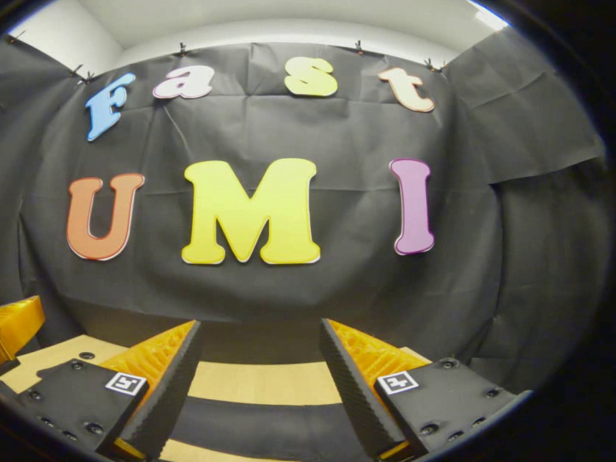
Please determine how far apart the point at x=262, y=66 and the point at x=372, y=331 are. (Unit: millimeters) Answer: 1174 millimeters.
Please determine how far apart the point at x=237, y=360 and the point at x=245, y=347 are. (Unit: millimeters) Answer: 64 millimeters.
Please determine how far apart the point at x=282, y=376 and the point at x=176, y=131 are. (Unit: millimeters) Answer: 910 millimeters.
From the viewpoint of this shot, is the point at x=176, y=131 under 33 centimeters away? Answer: No.
